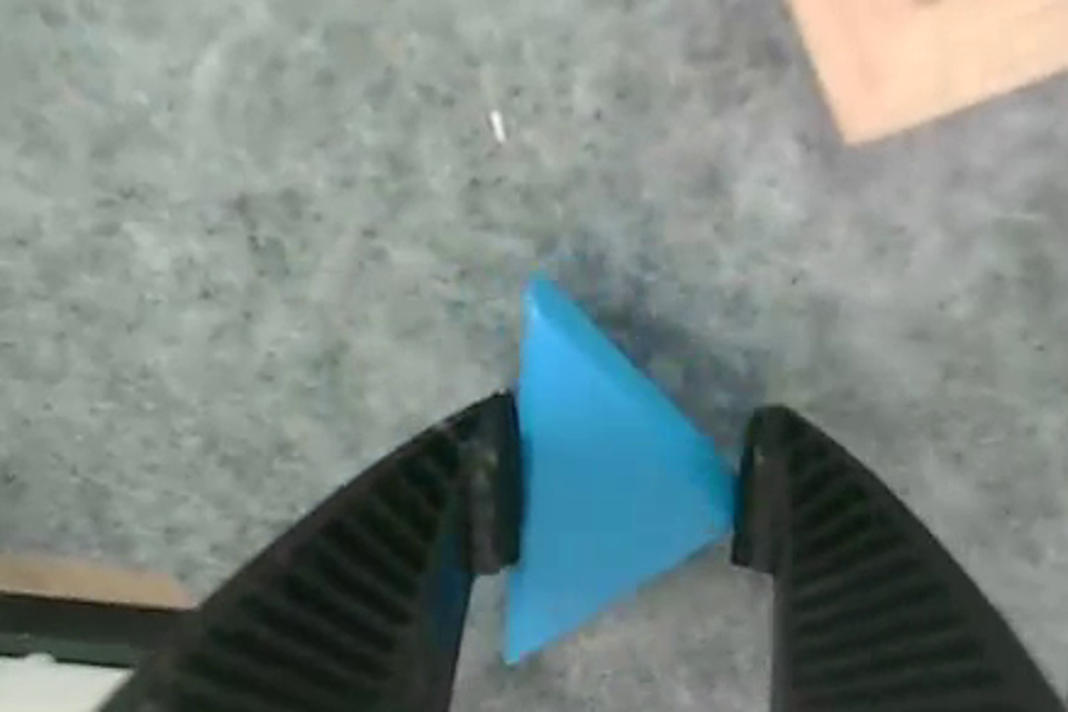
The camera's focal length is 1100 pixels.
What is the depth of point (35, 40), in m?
0.105
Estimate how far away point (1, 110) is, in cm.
10.9
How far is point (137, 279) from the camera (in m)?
0.118
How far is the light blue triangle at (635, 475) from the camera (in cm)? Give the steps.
Actual span ~ 2.1 cm
Endpoints: (523, 470), (734, 481)
Span in pixels = sqrt((734 - 523)**2 + (481 - 470)**2) = 211 px
Distance = focal length * actual span / span in pixels = 1100 * 2.1 / 211 = 10.9 cm
